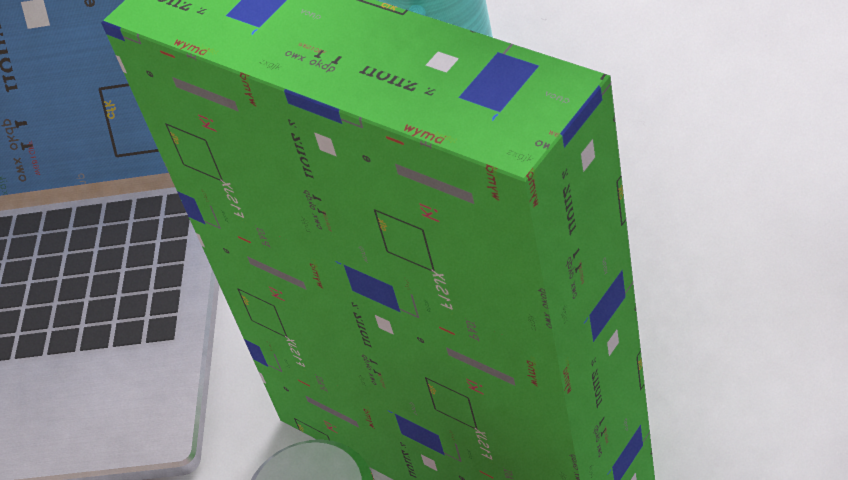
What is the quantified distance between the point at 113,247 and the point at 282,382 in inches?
7.28

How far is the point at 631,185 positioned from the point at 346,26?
334 mm

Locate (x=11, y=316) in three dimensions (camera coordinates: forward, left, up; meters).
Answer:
(0.822, 0.235, -0.044)

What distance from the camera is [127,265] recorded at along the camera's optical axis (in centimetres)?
83.2

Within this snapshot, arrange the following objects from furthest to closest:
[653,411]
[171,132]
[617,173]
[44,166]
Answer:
[44,166] → [653,411] → [171,132] → [617,173]

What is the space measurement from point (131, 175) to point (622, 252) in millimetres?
412

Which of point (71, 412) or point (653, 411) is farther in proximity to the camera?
point (71, 412)

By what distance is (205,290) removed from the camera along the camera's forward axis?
809 mm

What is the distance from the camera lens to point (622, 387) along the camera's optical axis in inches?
23.43

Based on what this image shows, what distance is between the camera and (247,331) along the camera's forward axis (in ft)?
2.270

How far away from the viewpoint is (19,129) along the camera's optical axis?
863 mm

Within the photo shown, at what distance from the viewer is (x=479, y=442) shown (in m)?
0.624

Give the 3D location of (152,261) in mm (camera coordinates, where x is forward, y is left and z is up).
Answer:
(830, 157, -12)

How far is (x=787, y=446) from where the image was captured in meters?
0.692

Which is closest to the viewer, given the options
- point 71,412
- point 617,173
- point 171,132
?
point 617,173

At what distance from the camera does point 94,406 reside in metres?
0.769

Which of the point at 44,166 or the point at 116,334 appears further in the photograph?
the point at 44,166

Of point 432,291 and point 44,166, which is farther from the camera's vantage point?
point 44,166

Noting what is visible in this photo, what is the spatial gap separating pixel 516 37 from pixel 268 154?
403 millimetres

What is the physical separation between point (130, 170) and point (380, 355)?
12.08 inches

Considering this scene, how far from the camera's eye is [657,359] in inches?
29.09

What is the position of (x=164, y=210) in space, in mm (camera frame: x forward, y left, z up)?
(857, 155, 18)

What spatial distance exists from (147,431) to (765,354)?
32.1 centimetres
